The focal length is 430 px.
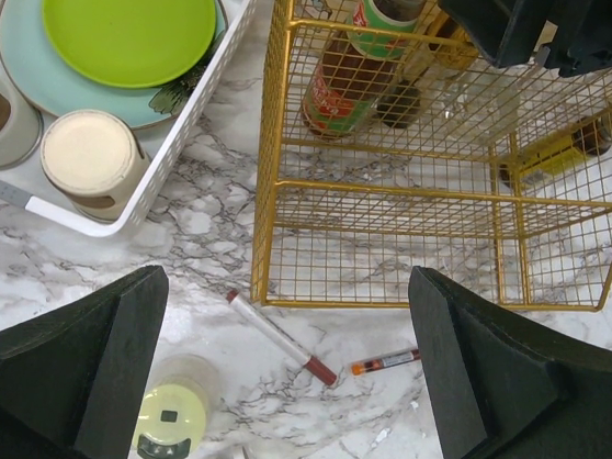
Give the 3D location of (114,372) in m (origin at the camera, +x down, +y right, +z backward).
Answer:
(0.036, -0.048, -0.108)

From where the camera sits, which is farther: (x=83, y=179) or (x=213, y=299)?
(x=213, y=299)

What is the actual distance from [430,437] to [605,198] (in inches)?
13.15

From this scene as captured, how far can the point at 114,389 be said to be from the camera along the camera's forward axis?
10.9 centimetres

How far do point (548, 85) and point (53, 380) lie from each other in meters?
0.331

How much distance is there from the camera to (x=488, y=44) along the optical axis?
221 millimetres

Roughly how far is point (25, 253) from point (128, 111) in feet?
0.499

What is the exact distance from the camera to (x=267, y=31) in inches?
17.44

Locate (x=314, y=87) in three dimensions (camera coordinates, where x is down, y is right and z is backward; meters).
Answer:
(-0.112, 0.006, -0.336)

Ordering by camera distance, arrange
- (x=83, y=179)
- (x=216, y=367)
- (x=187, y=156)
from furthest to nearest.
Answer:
(x=187, y=156)
(x=216, y=367)
(x=83, y=179)

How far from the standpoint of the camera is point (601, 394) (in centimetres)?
5.3

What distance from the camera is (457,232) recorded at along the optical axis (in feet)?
1.450

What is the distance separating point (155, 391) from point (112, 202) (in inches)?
5.82

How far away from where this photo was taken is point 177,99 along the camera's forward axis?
393 mm

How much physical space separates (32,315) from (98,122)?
0.580 ft

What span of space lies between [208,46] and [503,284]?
374 millimetres

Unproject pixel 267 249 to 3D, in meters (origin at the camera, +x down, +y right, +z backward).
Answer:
(0.012, -0.024, -0.266)

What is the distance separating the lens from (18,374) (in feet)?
0.237

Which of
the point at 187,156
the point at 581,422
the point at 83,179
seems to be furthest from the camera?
the point at 187,156

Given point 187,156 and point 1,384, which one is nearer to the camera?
point 1,384

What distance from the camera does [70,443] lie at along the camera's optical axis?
0.088m

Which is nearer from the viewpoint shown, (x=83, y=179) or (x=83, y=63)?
(x=83, y=179)

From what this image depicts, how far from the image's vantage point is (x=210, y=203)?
0.402m
